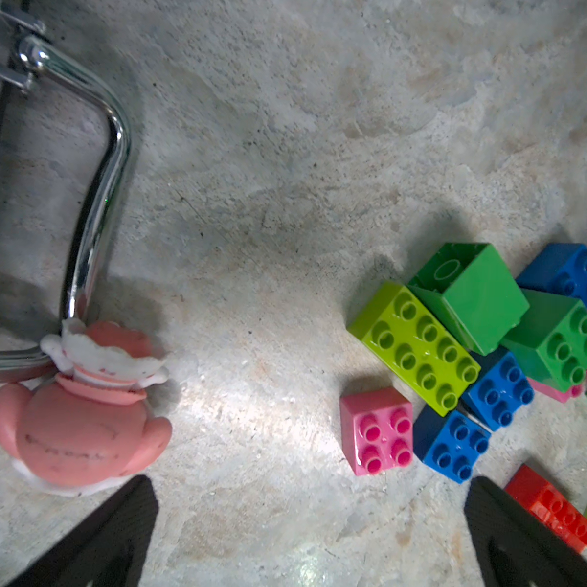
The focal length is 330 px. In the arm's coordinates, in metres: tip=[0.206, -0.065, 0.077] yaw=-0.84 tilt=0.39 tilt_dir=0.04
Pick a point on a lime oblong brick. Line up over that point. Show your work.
Lime oblong brick: at (395, 327)
Where the gripper would land: (274, 384)
Gap right in the picture ≈ 0.054 m
Gap up in the picture ≈ 0.028 m
Picture right, in the arm's axes = (cos(yaw), sin(yaw)) = (cos(-0.84), sin(-0.84)) = (0.667, -0.745)
Picture up, in the arm's axes = (-sin(yaw), cos(yaw)) = (0.745, 0.667)
Move = gap right × picture right + gap up × picture up = 0.054 × (0.667, -0.745) + 0.028 × (0.745, 0.667) = (0.057, -0.022) m
New position = tip + move = (0.206, -0.065) + (0.057, -0.022) = (0.263, -0.087) m
Length of the move = √(0.057² + (-0.022)²) = 0.061 m
Lined up before the move (within 0.02 m)? 0.061 ≥ 0.02, so no
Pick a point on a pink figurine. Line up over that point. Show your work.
Pink figurine: at (79, 433)
Where the gripper would land: (274, 384)
Gap right in the picture ≈ -0.070 m
Gap up in the picture ≈ 0.007 m (measured in the arm's xy plane; from this camera angle, the point appears below the landing spot)
Picture right, in the arm's axes = (cos(yaw), sin(yaw)) = (cos(-0.84), sin(-0.84)) = (0.667, -0.745)
Picture up, in the arm's axes = (-sin(yaw), cos(yaw)) = (0.745, 0.667)
Move = gap right × picture right + gap up × picture up = -0.070 × (0.667, -0.745) + 0.007 × (0.745, 0.667) = (-0.041, 0.057) m
New position = tip + move = (0.206, -0.065) + (-0.041, 0.057) = (0.165, -0.008) m
Length of the move = √((-0.041)² + 0.057²) = 0.070 m
Lined up before the move (within 0.02 m)? 0.070 ≥ 0.02, so no
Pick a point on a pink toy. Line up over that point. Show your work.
Pink toy: at (376, 414)
Where the gripper would land: (274, 384)
Gap right in the picture ≈ 0.046 m
Gap up in the picture ≈ -0.012 m
Picture right, in the arm's axes = (cos(yaw), sin(yaw)) = (cos(-0.84), sin(-0.84)) = (0.667, -0.745)
Picture up, in the arm's axes = (-sin(yaw), cos(yaw)) = (0.745, 0.667)
Move = gap right × picture right + gap up × picture up = 0.046 × (0.667, -0.745) + (-0.012) × (0.745, 0.667) = (0.022, -0.042) m
New position = tip + move = (0.206, -0.065) + (0.022, -0.042) = (0.228, -0.107) m
Length of the move = √(0.022² + (-0.042)²) = 0.047 m
Lined up before the move (within 0.02 m)? 0.047 ≥ 0.02, so no
